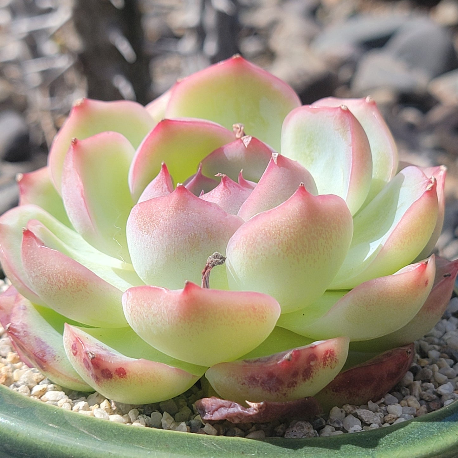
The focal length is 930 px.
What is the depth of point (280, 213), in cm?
21.4
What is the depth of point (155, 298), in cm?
20.9
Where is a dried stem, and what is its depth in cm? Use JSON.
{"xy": [210, 266], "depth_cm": 21.6}
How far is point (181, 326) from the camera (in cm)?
20.9
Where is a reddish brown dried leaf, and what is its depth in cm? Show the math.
Position in the image: (256, 409)
Edge pixels: (197, 410), (320, 409)
Apparent size = √((320 − 197)² + (410 − 409)²) = 123 px
Actual size ≈ 2.9 cm
Distance from the camera = focal length × actual size ÷ apparent size = 930 × 2.9 ÷ 123 = 21.9 cm
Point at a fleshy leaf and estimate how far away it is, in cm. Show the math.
Position in the image: (365, 306)
Edge pixels: (279, 325), (433, 281)
Apparent size = √((433 − 279)² + (325 − 281)²) = 160 px
Actual size ≈ 3.8 cm
Distance from the camera = focal length × actual size ÷ apparent size = 930 × 3.8 ÷ 160 = 22.1 cm
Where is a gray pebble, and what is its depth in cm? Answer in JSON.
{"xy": [301, 430], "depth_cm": 22.3}
